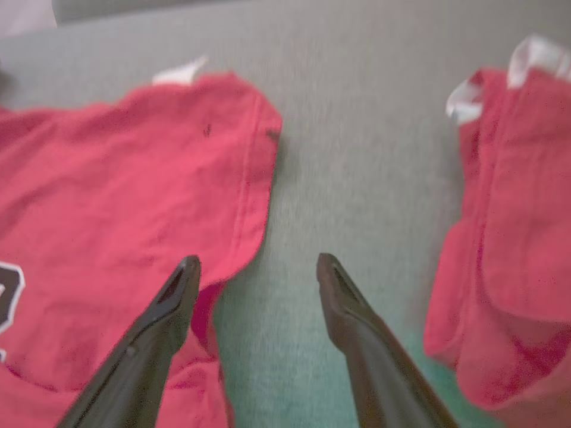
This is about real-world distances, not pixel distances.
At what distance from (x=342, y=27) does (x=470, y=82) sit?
123 millimetres

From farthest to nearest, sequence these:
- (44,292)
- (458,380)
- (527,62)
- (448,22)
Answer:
(448,22), (44,292), (527,62), (458,380)

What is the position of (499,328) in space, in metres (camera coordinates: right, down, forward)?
(0.066, 0.036, 0.097)

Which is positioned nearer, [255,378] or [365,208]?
[255,378]

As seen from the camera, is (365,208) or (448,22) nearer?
(365,208)

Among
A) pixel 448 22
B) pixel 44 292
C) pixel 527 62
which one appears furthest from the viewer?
pixel 448 22

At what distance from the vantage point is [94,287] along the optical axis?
15.1cm

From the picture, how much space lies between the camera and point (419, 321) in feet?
0.464

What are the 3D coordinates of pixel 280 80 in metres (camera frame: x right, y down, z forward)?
(-0.004, -0.096, 0.211)

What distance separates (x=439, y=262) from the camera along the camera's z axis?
0.138 metres

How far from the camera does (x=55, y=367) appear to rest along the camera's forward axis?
0.447ft

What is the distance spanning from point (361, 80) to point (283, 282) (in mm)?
145

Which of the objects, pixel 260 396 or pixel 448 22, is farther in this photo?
pixel 448 22

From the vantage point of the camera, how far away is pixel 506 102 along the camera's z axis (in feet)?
0.429

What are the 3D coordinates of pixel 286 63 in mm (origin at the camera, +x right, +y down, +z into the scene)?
(1, -112, 219)

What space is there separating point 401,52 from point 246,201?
157mm

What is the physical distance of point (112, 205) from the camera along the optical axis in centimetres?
16.8

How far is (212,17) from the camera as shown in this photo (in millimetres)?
260

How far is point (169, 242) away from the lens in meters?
0.154

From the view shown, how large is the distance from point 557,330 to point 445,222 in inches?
2.93

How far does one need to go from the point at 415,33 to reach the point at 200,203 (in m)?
0.199

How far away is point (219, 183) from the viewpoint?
0.529 ft

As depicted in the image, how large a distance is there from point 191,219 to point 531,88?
6.36 inches
